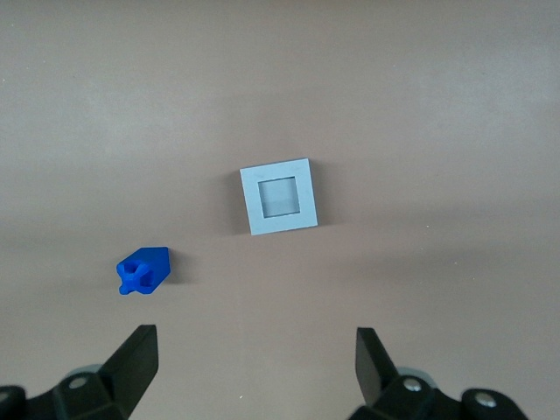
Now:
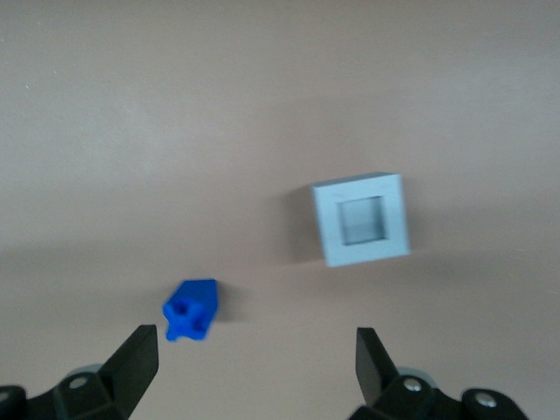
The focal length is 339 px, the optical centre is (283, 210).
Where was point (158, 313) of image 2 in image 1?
[120, 275]
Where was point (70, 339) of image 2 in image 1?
[46, 296]
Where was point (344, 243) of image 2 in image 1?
[264, 216]
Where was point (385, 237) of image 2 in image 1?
[298, 211]
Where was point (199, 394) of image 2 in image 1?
hidden
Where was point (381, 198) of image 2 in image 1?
[294, 178]
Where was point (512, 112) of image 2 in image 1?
[418, 107]
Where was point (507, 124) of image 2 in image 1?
[414, 118]
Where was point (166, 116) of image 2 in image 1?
[123, 108]
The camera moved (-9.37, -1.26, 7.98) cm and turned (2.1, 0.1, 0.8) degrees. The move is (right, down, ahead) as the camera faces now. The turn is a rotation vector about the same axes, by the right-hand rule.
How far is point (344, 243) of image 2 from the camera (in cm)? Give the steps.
Same point in image 1: (264, 216)
Lens distortion: small
Without the rotation = (264, 216) rotated by (-2.1, -0.1, -0.8) degrees = (264, 229)
Disparity in x = 264 - 344 = -80 px
Pixels from centre = 264 - 283 = -19 px
Depth = (focal length * move right - pixels from centre * move ahead) / disparity = (339 * (-9.37) - (-19) * 7.98) / (-80) = (-3176.43 - (-151.62)) / (-80) = -3024.81 / (-80) = 37.8 cm
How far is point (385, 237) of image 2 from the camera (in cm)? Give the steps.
Same point in image 1: (298, 211)
Lens distortion: small
Without the rotation = (298, 211) rotated by (-2.1, -0.1, -0.8) degrees = (298, 223)
Disparity in x = 298 - 385 = -87 px
Pixels from centre = 298 - 283 = 15 px
Depth = (focal length * move right - pixels from centre * move ahead) / disparity = (339 * (-9.37) - 15 * 7.98) / (-87) = (-3176.43 - 119.7) / (-87) = -3296.13 / (-87) = 37.9 cm
